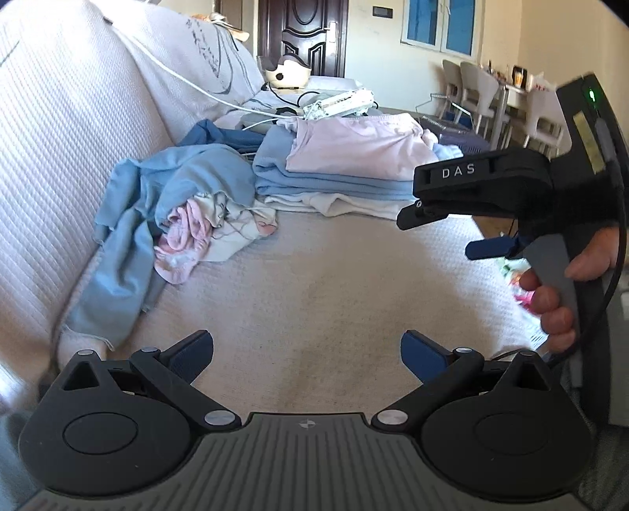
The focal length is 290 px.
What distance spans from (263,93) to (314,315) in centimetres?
132.6

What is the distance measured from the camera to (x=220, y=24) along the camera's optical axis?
112.8cm

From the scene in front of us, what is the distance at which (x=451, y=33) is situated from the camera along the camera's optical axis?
239.6 centimetres

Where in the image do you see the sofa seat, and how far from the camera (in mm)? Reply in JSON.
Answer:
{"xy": [314, 291], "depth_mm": 308}

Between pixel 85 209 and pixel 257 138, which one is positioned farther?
pixel 257 138

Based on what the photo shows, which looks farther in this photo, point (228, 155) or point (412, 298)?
point (228, 155)

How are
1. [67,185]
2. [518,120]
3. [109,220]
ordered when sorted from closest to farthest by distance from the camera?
[67,185] < [109,220] < [518,120]

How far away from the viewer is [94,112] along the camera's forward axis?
32.2cm

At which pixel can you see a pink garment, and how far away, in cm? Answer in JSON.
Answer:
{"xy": [354, 145], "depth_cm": 41.2}

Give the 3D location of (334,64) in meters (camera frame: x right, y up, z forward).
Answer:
(0.346, 2.350, 2.885)

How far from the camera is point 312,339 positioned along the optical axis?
0.871 feet

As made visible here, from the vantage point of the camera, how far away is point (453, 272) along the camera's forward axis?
33.2 centimetres

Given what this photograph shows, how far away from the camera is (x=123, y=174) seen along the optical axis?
345mm

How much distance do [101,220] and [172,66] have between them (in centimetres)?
53.7

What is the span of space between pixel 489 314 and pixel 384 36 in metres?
3.54

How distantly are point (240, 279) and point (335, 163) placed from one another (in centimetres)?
20.0

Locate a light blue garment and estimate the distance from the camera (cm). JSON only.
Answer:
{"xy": [177, 184], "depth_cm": 32.8}

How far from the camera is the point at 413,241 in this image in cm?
37.2

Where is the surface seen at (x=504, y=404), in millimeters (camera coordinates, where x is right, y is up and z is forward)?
(50, -36, 55)

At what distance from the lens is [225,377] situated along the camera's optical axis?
0.25 metres
